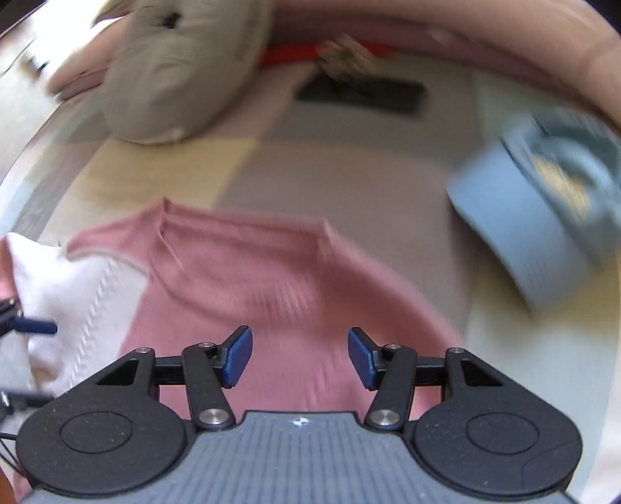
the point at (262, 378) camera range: 17cm
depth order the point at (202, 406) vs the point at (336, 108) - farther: The point at (336, 108)
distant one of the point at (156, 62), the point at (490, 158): The point at (156, 62)
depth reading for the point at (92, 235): 28cm
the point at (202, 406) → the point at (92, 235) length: 32cm
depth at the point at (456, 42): 28cm
